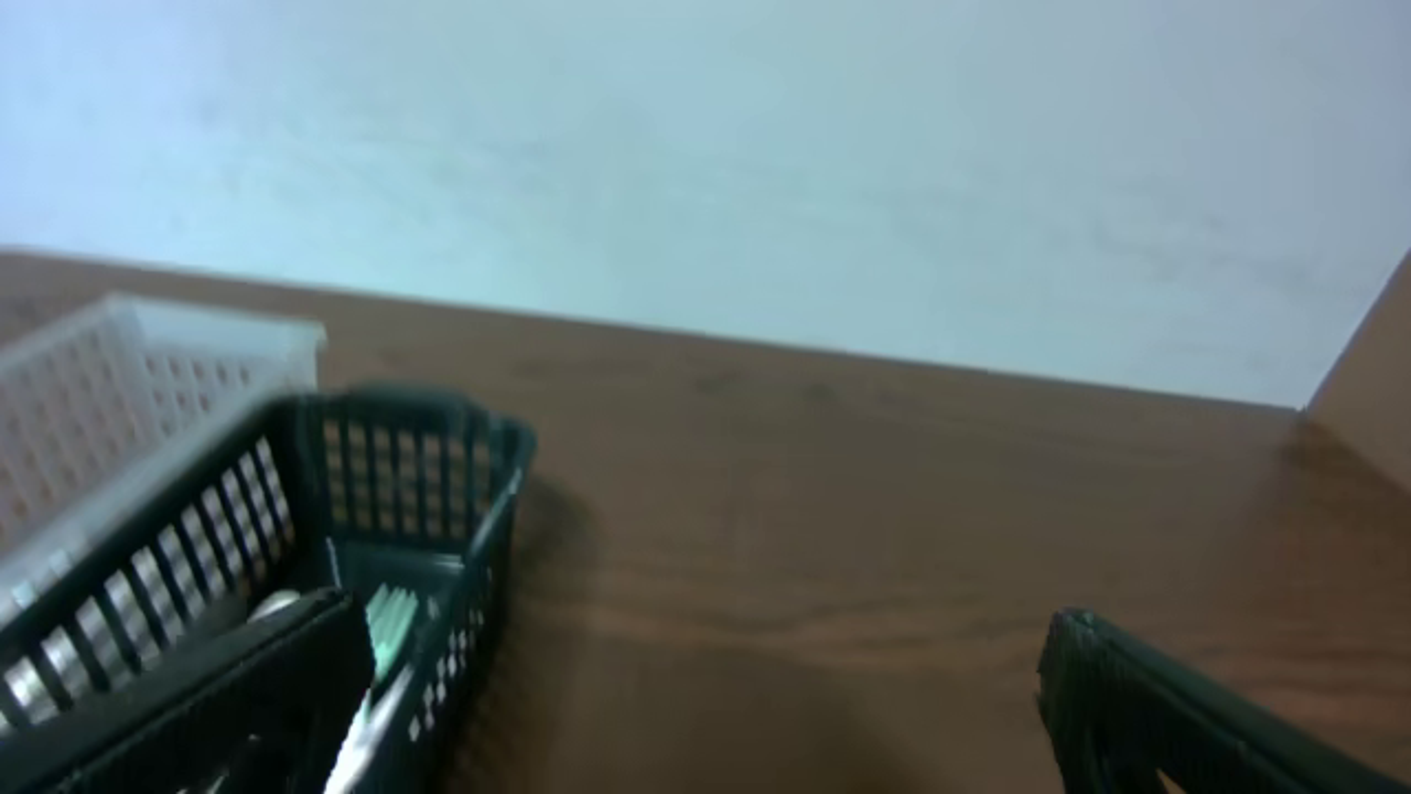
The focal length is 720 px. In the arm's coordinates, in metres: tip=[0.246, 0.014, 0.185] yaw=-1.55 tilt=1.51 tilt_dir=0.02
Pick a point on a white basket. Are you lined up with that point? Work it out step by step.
White basket: pixel (135, 387)
Spot straight below the gripper: below the image
Gap right in the image ≈ -0.299 m
Gap up in the image ≈ 0.266 m
Image right, in the arm's axes = (cos(yaw), sin(yaw)) = (cos(-1.55), sin(-1.55)) = (0.021, -1.000)
Image up, in the arm's axes = (-sin(yaw), cos(yaw)) = (1.000, 0.021)
Move = gap right × image right + gap up × image up = -0.299 × (0.021, -1.000) + 0.266 × (1.000, 0.021) = (0.260, 0.305) m
Goal = tip + move = (0.246, 0.014) + (0.260, 0.305) = (0.506, 0.319) m
Length of the move = √(0.260² + 0.305²) = 0.401 m
Lined up (within 0.02 m)? 0.401 ≥ 0.02, so no
